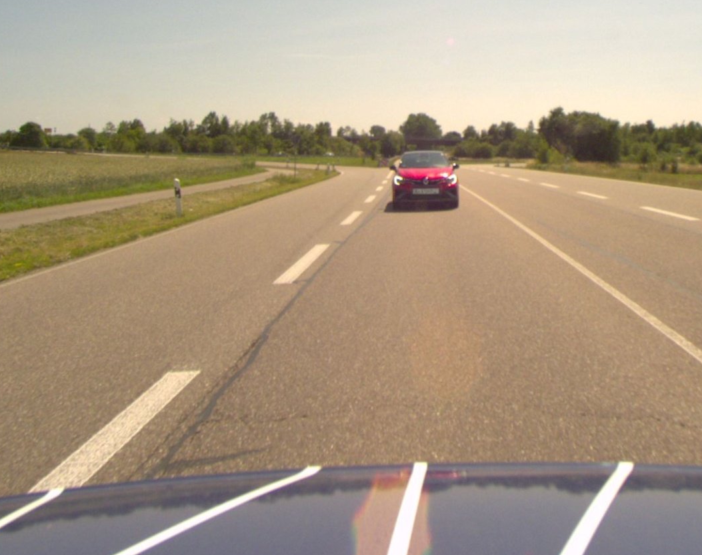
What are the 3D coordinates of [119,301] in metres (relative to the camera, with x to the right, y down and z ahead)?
(-2.68, 0.22, 7.78)

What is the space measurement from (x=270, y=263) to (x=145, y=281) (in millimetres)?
1783

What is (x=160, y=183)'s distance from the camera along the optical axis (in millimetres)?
32404

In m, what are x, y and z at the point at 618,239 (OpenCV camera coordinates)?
(4.75, -0.64, 10.29)

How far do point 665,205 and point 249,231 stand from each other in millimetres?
10813

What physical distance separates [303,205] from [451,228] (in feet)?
26.0

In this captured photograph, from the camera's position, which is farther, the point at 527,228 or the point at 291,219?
the point at 291,219

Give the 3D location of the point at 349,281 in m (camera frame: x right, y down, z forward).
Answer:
(0.03, 0.01, 8.18)

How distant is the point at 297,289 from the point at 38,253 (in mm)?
7655

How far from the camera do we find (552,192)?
2099cm

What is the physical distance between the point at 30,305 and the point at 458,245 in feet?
20.4

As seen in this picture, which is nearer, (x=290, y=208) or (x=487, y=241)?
(x=487, y=241)

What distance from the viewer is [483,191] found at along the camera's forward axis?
22646 millimetres

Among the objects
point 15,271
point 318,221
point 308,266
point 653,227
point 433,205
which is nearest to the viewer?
point 308,266

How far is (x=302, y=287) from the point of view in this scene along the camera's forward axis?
26.3 feet

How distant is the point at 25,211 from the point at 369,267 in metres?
14.9

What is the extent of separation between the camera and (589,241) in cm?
1033

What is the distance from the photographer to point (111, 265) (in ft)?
33.9

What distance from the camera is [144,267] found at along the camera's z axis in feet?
32.9

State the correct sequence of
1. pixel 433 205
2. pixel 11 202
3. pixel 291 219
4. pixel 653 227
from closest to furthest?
pixel 653 227 → pixel 291 219 → pixel 433 205 → pixel 11 202

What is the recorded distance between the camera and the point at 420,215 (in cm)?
1535

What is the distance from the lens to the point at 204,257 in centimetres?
1063

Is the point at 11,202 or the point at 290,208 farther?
the point at 11,202
